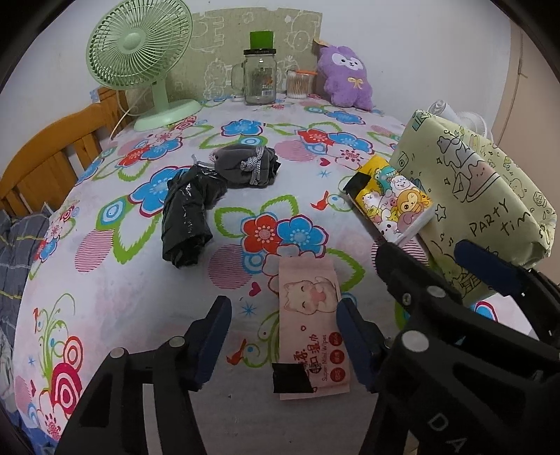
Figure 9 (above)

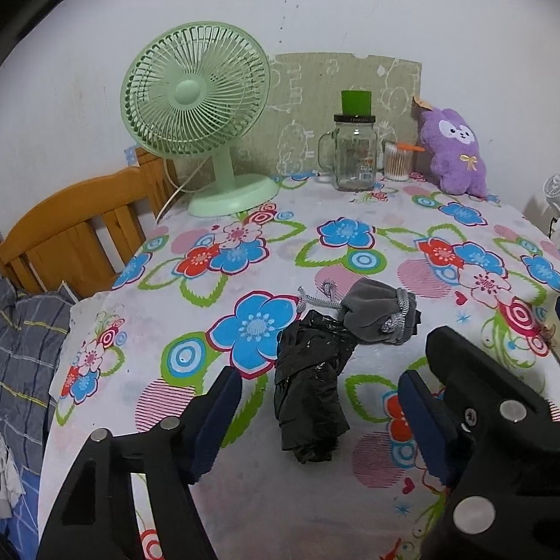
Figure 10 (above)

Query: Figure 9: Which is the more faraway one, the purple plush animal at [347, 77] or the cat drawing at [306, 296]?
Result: the purple plush animal
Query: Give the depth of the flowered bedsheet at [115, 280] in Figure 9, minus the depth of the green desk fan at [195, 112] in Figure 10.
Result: -4.4 inches
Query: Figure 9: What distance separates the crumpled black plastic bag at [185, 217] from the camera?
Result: 5.6 inches
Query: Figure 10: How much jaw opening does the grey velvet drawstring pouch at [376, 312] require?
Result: 2.3 inches
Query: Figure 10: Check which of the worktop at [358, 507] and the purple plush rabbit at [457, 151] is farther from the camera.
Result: the purple plush rabbit
